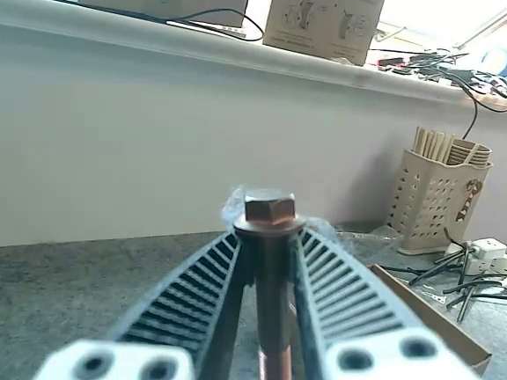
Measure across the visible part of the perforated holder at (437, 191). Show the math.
Physical size ≈ 14.2 cm
Opposite edges: (392, 196), (471, 213)
Size in the image = sqrt((471 - 392)^2 + (213 - 196)^2) = 81 px
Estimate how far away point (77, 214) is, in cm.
47.7
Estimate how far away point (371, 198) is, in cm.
72.0
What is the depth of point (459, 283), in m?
0.574
